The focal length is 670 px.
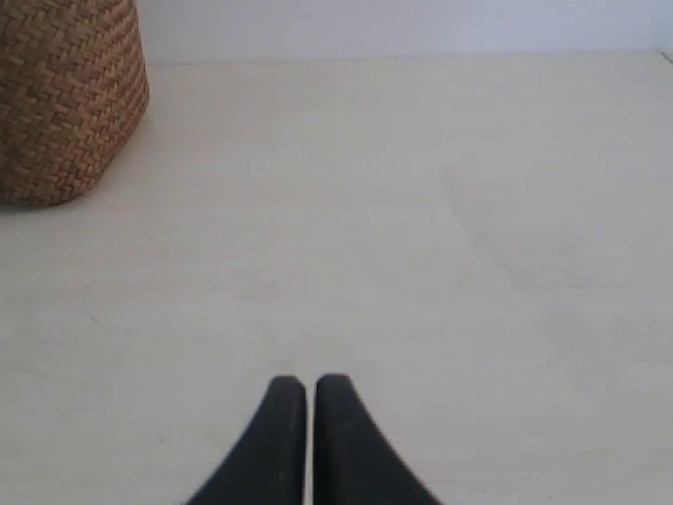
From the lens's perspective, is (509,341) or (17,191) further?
(17,191)

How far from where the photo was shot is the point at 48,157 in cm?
43.3

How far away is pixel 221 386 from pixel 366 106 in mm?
328

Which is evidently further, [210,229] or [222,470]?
[210,229]

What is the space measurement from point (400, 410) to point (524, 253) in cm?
15.1

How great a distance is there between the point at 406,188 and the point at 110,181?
0.710 ft

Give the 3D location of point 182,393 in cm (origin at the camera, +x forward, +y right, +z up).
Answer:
(33.6, -7.6, -7.0)

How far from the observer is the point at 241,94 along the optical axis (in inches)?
24.07

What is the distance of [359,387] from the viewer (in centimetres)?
34.0

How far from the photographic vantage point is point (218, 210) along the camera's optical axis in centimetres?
46.2

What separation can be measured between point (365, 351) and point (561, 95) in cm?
36.4

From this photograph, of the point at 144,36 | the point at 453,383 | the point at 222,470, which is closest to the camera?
the point at 222,470

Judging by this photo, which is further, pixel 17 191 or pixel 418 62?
pixel 418 62

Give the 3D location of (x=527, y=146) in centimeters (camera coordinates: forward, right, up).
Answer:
(53.5, 14.9, 8.3)

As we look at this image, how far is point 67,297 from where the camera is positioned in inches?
15.45

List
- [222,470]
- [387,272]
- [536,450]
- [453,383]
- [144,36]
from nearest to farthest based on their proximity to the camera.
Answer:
[222,470] → [536,450] → [453,383] → [387,272] → [144,36]

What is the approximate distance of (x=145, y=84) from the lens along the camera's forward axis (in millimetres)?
544

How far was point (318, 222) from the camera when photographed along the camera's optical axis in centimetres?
45.1

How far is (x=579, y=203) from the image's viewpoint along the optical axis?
470 millimetres

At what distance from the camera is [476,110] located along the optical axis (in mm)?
582

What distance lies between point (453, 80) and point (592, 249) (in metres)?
0.263

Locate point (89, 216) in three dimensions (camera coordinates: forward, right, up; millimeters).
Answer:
(457, -168, 25)

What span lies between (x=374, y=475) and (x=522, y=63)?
640 millimetres
